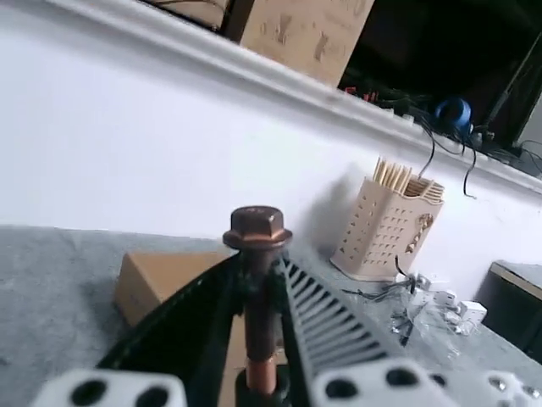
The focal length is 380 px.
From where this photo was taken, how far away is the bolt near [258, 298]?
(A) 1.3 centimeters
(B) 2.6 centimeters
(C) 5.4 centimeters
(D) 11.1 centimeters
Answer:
(D)
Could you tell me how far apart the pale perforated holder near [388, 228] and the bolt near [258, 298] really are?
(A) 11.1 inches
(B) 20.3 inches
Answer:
(B)
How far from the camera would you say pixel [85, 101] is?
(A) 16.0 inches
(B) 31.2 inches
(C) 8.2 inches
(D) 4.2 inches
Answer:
(A)
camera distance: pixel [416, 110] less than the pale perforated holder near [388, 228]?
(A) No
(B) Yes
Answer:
(A)
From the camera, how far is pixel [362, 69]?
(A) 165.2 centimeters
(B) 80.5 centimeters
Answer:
(B)
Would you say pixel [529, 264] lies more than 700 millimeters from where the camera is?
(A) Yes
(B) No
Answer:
(A)
